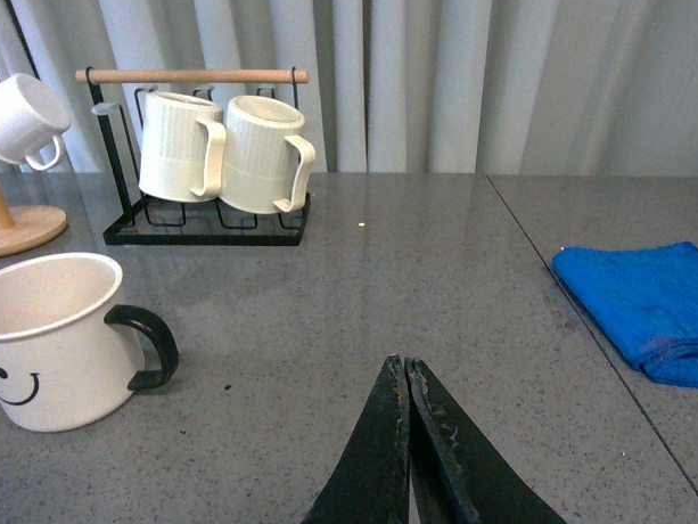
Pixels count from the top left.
The point at (658, 136) or the point at (383, 419): which one is nearer the camera? -> the point at (383, 419)
does the point at (386, 348) sit closer to the lens than the point at (272, 25) does
(Y/N) -> Y
need distance the point at (386, 348) to the point at (383, 419) -> 11.7 inches
What's the as-the-crow-flies distance from the point at (681, 142) to the point at (212, 15)? -> 29.9 inches
Would you say the point at (212, 15) sits under 10 inches away from the camera? (Y/N) -> N
what is distance of the point at (426, 178) to the camera -> 28.3 inches
